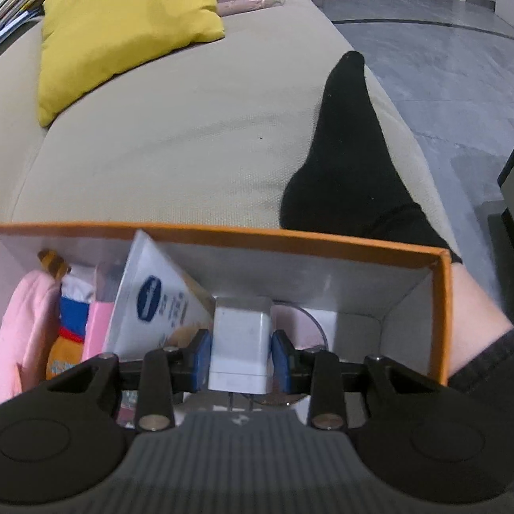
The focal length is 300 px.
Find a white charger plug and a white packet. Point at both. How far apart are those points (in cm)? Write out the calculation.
White charger plug: at (241, 344), depth ≈ 13.0 cm
White packet: at (155, 308), depth ≈ 12.5 cm
Gap in the image plane ≈ 4.1 cm
Depth gap = 13.0 - 12.5 = 0.5 cm
Straight-line distance = sqrt(gap in the image plane^2 + depth gap^2) = sqrt(4.1^2 + 0.5^2) = 4.1 cm
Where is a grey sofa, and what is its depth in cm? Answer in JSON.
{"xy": [188, 138], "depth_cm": 29.8}
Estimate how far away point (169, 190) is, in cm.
27.5
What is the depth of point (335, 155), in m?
0.214
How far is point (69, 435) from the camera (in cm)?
4.6
